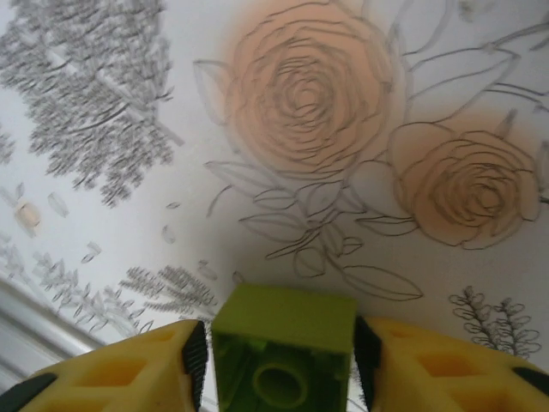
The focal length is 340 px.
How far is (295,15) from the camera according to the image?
70 mm

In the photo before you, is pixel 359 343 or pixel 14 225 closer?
pixel 359 343

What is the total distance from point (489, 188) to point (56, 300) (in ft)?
0.472

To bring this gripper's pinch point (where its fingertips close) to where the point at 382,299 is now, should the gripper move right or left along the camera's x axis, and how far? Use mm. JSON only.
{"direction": "right", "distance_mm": 26}

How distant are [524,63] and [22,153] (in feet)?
0.438

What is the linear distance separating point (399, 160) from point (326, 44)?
0.030 m

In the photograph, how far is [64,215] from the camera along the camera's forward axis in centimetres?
10.8

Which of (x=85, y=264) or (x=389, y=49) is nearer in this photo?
(x=389, y=49)

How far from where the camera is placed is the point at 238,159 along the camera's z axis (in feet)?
0.279

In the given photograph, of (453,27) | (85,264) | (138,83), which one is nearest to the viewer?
(453,27)

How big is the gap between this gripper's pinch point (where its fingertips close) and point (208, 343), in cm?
2.9

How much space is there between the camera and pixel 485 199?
7.3 centimetres

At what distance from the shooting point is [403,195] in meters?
0.077

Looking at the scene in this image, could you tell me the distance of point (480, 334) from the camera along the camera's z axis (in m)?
0.083

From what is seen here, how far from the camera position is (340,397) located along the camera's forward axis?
82 millimetres

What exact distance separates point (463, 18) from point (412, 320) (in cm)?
7.0

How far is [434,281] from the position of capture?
82 millimetres

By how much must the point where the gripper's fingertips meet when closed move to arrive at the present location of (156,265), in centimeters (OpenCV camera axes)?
(-3.9, -1.7, 1.1)

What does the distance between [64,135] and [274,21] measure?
0.069 m

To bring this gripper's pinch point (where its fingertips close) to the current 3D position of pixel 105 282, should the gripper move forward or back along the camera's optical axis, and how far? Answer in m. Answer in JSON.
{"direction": "forward", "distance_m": 0.020}

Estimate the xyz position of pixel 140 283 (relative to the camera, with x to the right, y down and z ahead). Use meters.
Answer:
(-0.045, 0.025, 0.109)

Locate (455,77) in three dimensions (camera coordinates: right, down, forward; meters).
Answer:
(0.036, -0.026, 0.067)

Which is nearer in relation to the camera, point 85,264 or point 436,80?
point 436,80

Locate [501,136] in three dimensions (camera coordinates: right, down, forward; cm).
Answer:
(4.6, -1.4, 6.8)

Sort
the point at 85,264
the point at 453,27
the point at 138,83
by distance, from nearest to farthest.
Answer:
the point at 453,27, the point at 138,83, the point at 85,264

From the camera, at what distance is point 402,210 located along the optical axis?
78 mm

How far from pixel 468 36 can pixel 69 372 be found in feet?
0.328
